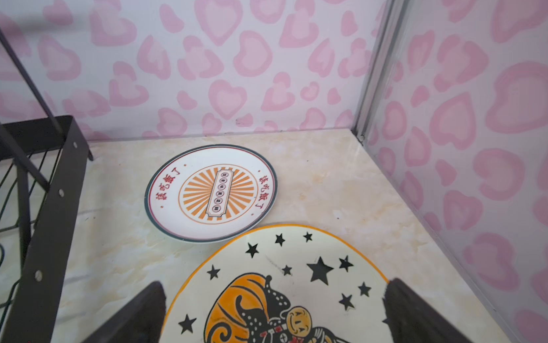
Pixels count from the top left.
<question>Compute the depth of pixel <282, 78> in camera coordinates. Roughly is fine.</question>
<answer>The depth of pixel <282, 78> is 43 centimeters.</answer>
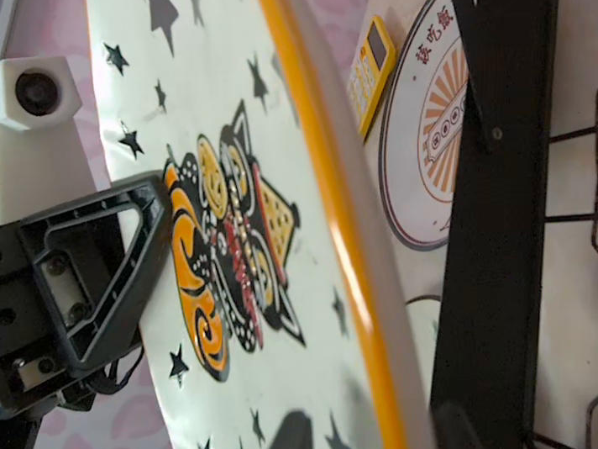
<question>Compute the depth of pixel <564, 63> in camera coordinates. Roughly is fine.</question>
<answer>The depth of pixel <564, 63> is 26 centimeters.</answer>
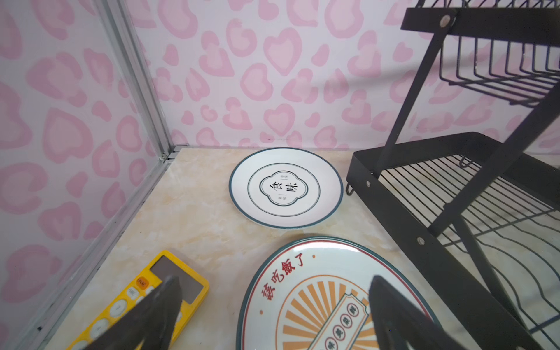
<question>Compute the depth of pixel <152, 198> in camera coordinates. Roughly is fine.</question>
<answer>The depth of pixel <152, 198> is 35 centimeters.</answer>
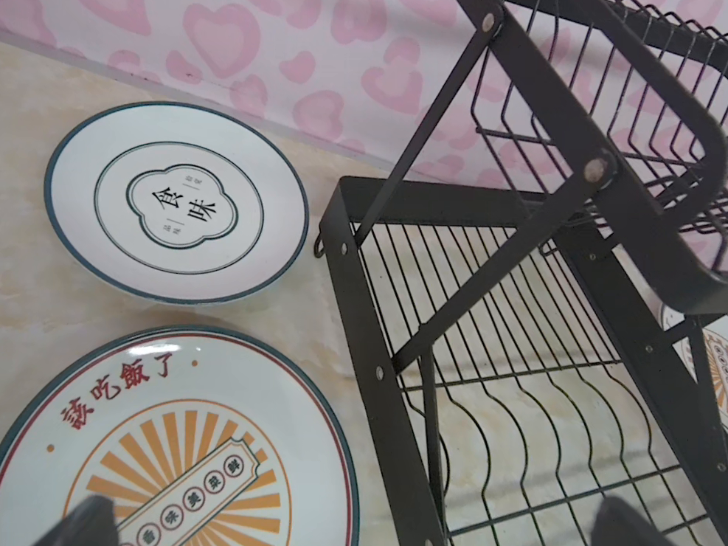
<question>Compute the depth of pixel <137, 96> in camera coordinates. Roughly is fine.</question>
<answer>The depth of pixel <137, 96> is 46 centimeters.</answer>
